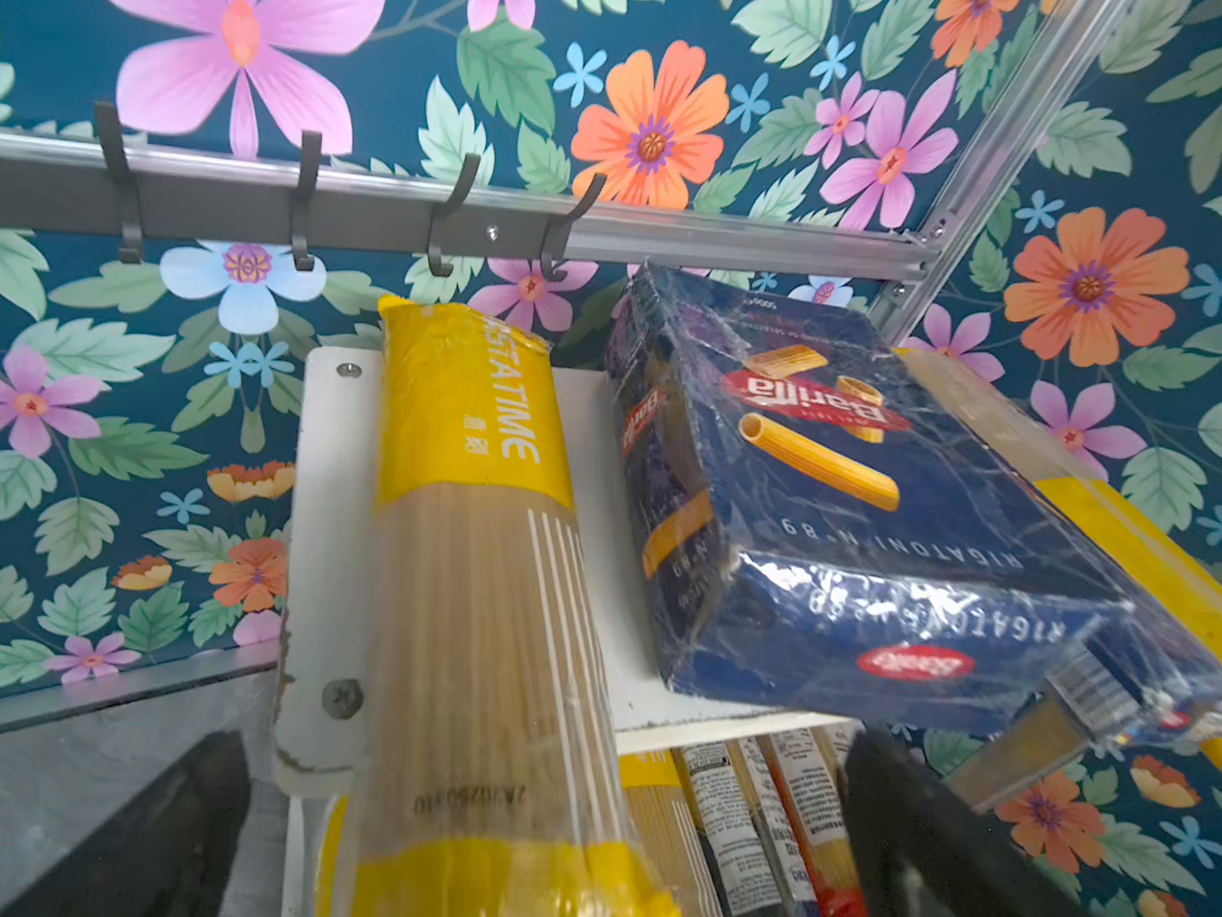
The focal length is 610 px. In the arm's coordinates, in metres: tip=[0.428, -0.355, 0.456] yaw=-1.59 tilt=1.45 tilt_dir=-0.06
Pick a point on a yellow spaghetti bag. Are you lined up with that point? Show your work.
Yellow spaghetti bag: at (476, 547)
Going straight down, the gripper lands at: (486, 898)
Offset right in the picture ≈ -0.012 m
Offset up in the picture ≈ 0.090 m
Picture right, in the arm's axes = (cos(yaw), sin(yaw)) = (cos(-1.59), sin(-1.59)) = (-0.019, -1.000)
Picture up, in the arm's axes = (-sin(yaw), cos(yaw)) = (1.000, -0.019)
Move = offset right × picture right + offset up × picture up = -0.012 × (-0.019, -1.000) + 0.090 × (1.000, -0.019) = (0.090, 0.010) m
Goal = tip + move = (0.428, -0.355) + (0.090, 0.010) = (0.518, -0.345) m
Length of the move = √(0.090² + 0.010²) = 0.091 m
Lined up (within 0.02 m)? 0.091 ≥ 0.02, so no
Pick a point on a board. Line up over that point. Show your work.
Board: at (326, 529)
Going straight down, the gripper lands at: (486, 898)
Offset right in the picture ≈ -0.064 m
Offset up in the picture ≈ 0.117 m
Picture right, in the arm's axes = (cos(yaw), sin(yaw)) = (cos(-1.59), sin(-1.59)) = (-0.019, -1.000)
Picture up, in the arm's axes = (-sin(yaw), cos(yaw)) = (1.000, -0.019)
Move = offset right × picture right + offset up × picture up = -0.064 × (-0.019, -1.000) + 0.117 × (1.000, -0.019) = (0.118, 0.062) m
Goal = tip + move = (0.428, -0.355) + (0.118, 0.062) = (0.546, -0.293) m
Length of the move = √(0.118² + 0.062²) = 0.133 m
Lined up before the move (within 0.02 m)? 0.133 ≥ 0.02, so no
